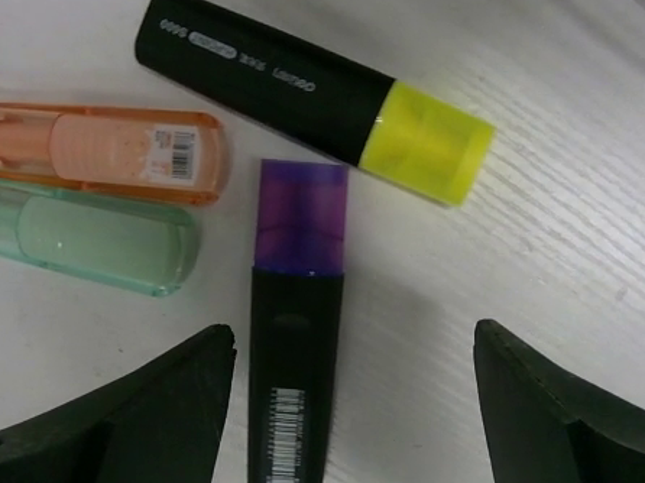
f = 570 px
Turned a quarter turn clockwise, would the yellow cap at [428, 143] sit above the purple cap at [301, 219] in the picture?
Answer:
No.
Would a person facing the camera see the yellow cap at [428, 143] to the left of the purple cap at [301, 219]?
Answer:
Yes.
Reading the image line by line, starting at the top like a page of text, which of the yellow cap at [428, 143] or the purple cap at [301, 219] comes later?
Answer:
The purple cap.
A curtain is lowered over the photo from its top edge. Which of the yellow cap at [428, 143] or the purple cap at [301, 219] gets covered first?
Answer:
The yellow cap.
